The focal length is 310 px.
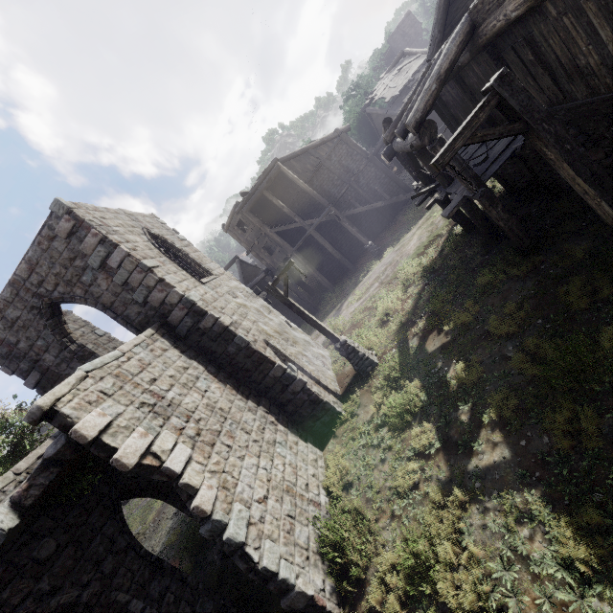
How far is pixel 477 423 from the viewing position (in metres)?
6.81

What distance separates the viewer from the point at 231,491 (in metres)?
6.57

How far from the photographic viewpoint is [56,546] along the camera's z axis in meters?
6.46

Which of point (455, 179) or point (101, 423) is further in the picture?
point (455, 179)

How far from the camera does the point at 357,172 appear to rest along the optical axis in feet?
83.4

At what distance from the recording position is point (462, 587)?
480 centimetres

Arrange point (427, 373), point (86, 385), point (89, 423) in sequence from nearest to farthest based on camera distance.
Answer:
point (89, 423), point (86, 385), point (427, 373)

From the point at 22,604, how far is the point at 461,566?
7.88 m

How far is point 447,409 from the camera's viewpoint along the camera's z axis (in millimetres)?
7812

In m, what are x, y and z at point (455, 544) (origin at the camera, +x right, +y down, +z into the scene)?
(2.69, 4.30, 5.54)

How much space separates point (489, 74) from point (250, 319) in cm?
1050

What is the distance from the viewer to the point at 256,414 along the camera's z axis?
9.55 meters

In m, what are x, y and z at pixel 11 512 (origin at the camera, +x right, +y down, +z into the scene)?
(-5.19, 3.64, 5.40)

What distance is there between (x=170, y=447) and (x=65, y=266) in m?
7.19

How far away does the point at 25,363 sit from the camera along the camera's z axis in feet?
34.0

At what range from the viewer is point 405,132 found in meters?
9.92

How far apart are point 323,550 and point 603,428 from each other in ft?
19.7

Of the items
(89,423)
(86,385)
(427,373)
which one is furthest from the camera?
(427,373)

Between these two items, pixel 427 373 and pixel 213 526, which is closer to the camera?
pixel 213 526

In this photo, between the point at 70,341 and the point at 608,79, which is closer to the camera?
the point at 608,79

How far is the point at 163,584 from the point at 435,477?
22.5ft

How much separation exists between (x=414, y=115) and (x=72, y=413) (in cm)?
1004

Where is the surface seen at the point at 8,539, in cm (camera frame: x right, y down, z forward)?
(-523, 409, 537)
